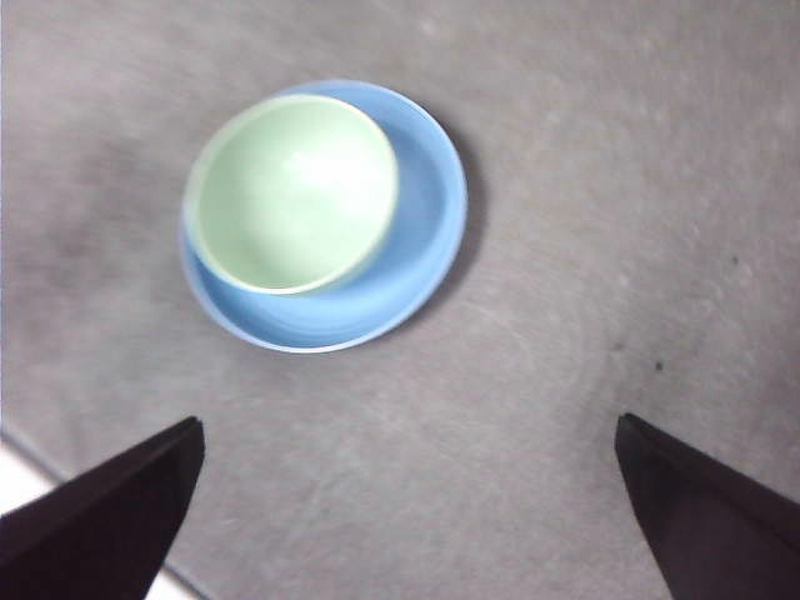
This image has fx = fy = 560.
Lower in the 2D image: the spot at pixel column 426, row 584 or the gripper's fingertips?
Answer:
The spot at pixel column 426, row 584
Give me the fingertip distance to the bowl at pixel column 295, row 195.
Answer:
Around 309 mm
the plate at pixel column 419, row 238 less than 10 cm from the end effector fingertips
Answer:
Nope
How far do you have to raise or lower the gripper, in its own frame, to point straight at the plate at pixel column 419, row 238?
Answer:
26 mm down
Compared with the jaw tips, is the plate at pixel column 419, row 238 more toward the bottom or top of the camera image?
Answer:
Top
